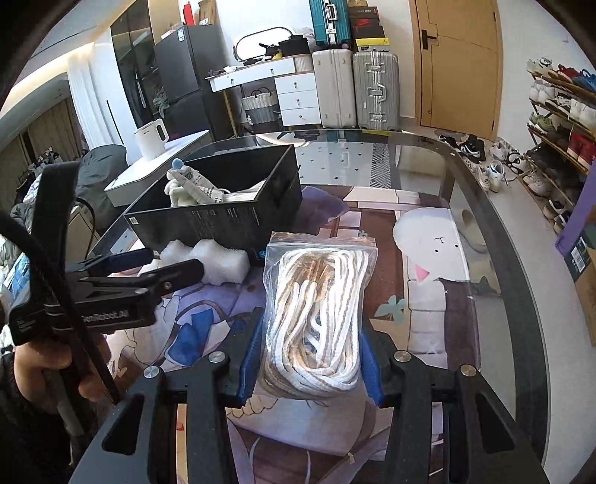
the depth at the table @ (484,231) in meters? Leave out the unit. 0.212
please estimate depth for pixel (336,379)
(Unit: meters) Leave out the unit. 0.084
Which lies at a shorter distance from the camera: pixel (232,234) or pixel (353,328)? pixel (353,328)
